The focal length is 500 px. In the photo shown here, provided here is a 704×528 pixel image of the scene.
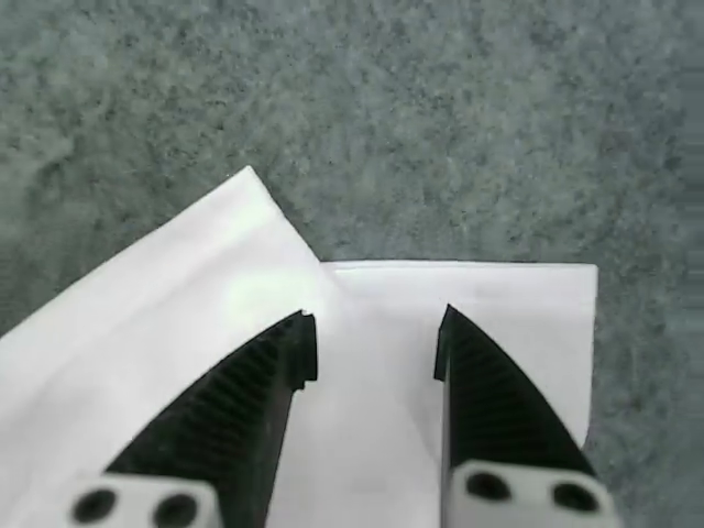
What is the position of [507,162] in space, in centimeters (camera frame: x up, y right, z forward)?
(2.7, 4.5, 14.1)

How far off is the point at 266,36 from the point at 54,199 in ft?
0.240

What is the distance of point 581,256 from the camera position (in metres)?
0.149

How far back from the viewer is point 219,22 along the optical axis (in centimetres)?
13.0

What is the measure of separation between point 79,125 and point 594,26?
0.140 m

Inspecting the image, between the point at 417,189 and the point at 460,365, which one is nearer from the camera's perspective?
the point at 460,365

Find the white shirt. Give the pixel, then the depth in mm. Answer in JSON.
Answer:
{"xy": [144, 319], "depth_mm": 148}

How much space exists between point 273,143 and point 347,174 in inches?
0.87

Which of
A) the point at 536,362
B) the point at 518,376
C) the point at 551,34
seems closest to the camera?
the point at 518,376

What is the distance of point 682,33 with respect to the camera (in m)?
0.134

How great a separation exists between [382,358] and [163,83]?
99mm

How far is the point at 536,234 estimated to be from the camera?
0.480 ft

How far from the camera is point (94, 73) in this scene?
13.1 centimetres

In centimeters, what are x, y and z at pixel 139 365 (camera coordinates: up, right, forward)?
(-3.3, -6.2, 15.1)

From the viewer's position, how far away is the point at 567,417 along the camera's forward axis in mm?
161

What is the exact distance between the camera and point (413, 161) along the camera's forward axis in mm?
140

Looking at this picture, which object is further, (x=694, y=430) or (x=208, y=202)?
(x=694, y=430)

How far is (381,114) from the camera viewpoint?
0.448 ft
